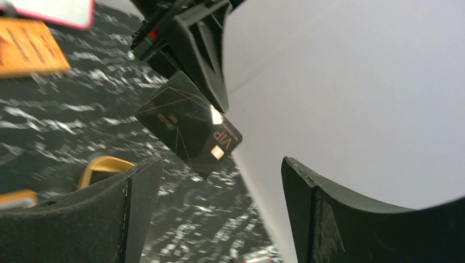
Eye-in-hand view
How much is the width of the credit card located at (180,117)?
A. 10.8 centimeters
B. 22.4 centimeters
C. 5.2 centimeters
C
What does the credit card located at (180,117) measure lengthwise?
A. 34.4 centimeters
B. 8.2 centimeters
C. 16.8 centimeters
B
